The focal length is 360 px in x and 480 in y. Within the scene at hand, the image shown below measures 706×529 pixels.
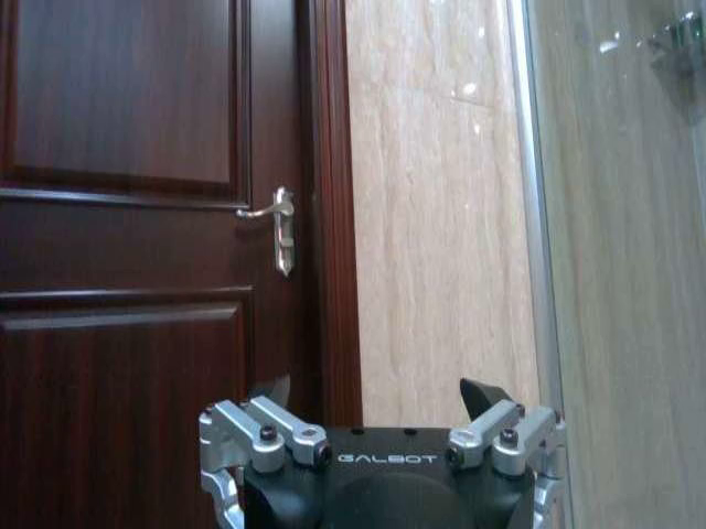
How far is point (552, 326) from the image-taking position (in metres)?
0.877

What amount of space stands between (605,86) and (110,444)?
4.831 feet

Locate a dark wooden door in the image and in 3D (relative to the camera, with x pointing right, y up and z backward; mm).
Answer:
(132, 252), at (-421, 17, -673)

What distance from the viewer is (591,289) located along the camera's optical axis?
0.992 meters

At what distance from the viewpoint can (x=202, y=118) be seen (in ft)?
2.454

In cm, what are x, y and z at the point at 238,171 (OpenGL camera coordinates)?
(-25.2, 14.9, -76.4)

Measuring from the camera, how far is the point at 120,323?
0.656m

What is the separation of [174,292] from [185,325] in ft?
0.172

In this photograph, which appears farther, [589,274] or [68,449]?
[589,274]

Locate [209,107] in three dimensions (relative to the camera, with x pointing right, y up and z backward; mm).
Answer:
(-312, 248, -755)

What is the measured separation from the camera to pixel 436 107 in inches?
33.73

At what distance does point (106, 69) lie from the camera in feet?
2.267

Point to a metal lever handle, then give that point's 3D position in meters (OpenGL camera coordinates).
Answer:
[278,219], at (-0.170, 0.073, -0.774)

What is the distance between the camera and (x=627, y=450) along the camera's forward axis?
0.974 meters

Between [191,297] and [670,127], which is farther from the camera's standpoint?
[670,127]

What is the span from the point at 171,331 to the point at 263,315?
17.2cm

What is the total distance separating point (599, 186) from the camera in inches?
41.80

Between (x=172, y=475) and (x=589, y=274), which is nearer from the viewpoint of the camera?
(x=172, y=475)

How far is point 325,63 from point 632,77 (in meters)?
1.090
